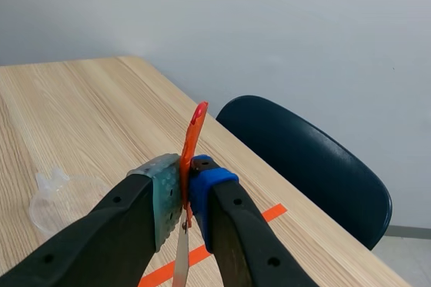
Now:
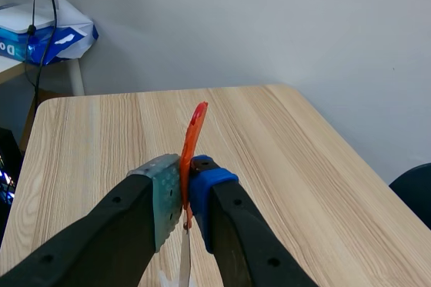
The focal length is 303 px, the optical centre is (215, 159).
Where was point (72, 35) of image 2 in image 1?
out of view
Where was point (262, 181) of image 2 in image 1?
[119, 126]
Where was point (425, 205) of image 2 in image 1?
[238, 127]
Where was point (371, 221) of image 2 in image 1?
[202, 141]
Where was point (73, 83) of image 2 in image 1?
out of view
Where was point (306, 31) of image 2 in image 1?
[144, 9]
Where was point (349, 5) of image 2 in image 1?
out of view
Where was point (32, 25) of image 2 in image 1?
out of view
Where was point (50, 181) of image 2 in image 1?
out of view
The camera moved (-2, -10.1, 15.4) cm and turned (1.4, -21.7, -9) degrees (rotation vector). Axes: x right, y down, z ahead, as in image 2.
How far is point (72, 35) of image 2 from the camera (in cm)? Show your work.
Same point in image 1: out of view, so can't triangulate
Depth ≈ 74.9 cm
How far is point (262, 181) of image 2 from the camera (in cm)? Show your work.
Same point in image 1: (119, 126)
Lens distortion: small
Corrected for the turn = (119, 126) rotated by (-1.4, 21.7, 9) degrees = (242, 130)
Disparity in y = 130 - 181 = -51 px
Pixels from centre = 130 - 159 = -29 px
Depth = (focal length · move down - pixels from centre · move ahead) / disparity = (303 · (-10.1) - (-29) · 15.4) / (-51) = (-3060.3 - (-446.6)) / (-51) = -2613.7 / (-51) = 51.2 cm
